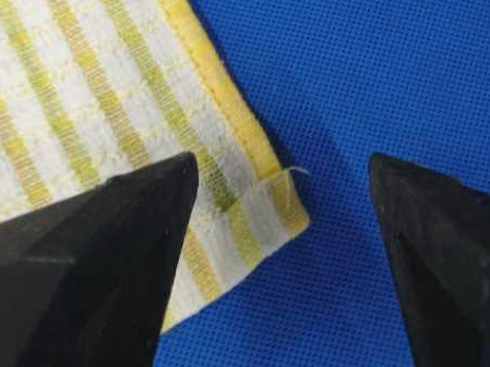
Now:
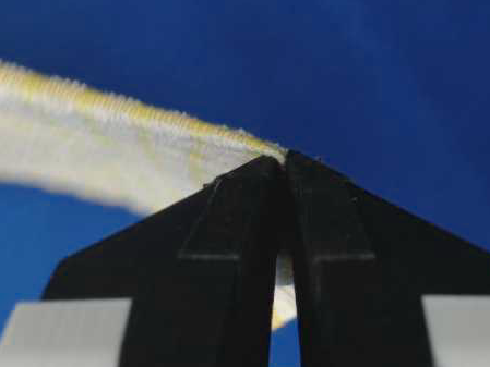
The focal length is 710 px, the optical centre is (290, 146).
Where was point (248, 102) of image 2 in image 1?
out of view
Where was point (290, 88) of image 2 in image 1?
out of view
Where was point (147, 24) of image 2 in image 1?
out of view
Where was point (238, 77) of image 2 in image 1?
out of view
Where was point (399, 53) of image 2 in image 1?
out of view
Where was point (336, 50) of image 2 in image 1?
out of view
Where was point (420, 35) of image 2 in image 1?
out of view
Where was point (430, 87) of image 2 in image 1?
out of view
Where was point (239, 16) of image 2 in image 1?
out of view
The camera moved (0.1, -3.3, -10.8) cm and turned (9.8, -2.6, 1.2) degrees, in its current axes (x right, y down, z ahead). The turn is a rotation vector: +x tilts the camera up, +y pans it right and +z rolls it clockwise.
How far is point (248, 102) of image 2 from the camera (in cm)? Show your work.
Same point in image 1: out of view, so can't triangulate
Depth ≈ 34.0 cm
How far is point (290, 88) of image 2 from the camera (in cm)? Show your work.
Same point in image 1: out of view, so can't triangulate
Depth ≈ 34.2 cm
